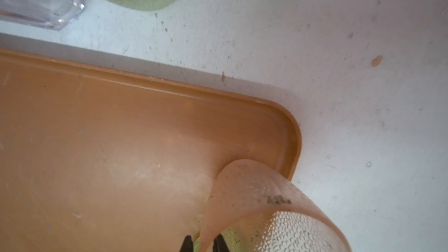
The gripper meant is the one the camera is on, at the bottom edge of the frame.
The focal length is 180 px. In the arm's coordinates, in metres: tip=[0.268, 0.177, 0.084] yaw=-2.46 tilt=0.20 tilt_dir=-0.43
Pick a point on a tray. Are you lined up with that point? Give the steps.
Tray: pixel (93, 152)
Going straight down, the gripper lands at: (205, 180)
Gap right in the picture ≈ -0.101 m
Gap up in the picture ≈ 0.024 m
Picture right, in the arm's axes = (cos(yaw), sin(yaw)) = (cos(-2.46), sin(-2.46)) = (-0.777, -0.630)
Picture up, in the arm's axes = (-sin(yaw), cos(yaw)) = (0.630, -0.777)
Move = gap right × picture right + gap up × picture up = -0.101 × (-0.777, -0.630) + 0.024 × (0.630, -0.777) = (0.094, 0.045) m
Target = tip + move = (0.268, 0.177) + (0.094, 0.045) = (0.362, 0.222) m
Length of the move = √(0.094² + 0.045²) = 0.104 m
Lined up (within 0.02 m)? 0.104 ≥ 0.02, so no
